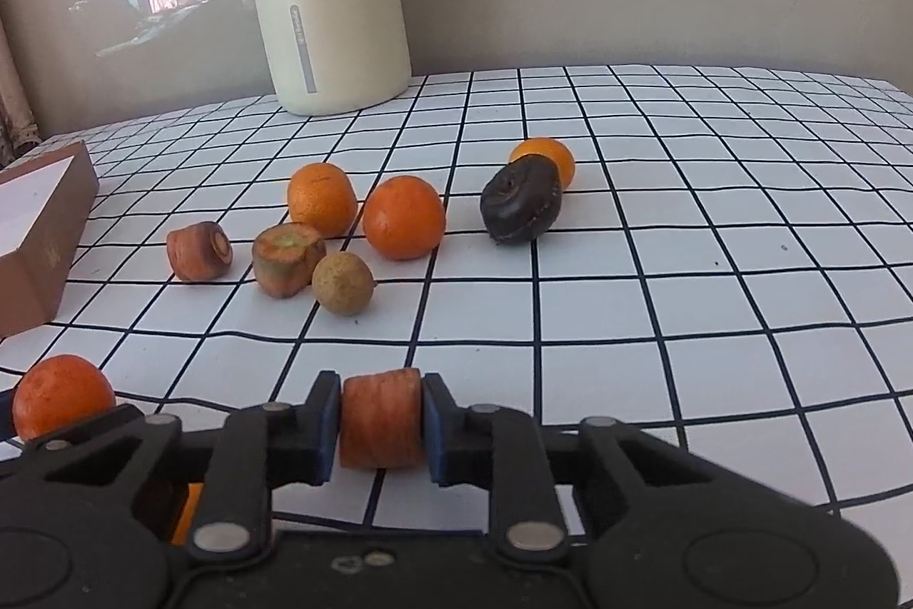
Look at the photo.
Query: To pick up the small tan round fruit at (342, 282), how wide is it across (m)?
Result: 0.026 m
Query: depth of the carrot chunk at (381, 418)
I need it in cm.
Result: 13.3 cm
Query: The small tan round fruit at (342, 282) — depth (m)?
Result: 0.208 m
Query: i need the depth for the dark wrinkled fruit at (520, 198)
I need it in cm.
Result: 22.9 cm
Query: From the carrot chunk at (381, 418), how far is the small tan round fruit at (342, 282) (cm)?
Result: 8.3 cm
